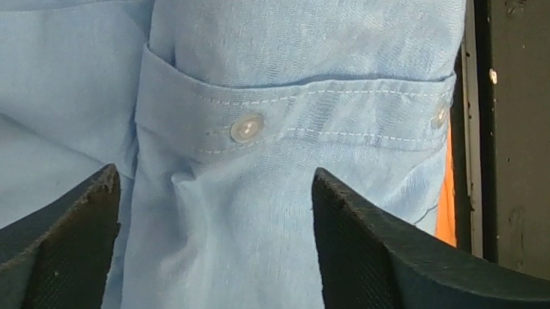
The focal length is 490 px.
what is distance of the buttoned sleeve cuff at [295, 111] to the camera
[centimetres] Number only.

16.8

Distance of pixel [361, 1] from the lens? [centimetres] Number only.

15.4

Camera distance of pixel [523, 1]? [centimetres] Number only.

25.6

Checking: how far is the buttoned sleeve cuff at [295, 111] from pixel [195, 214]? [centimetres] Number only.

5.1

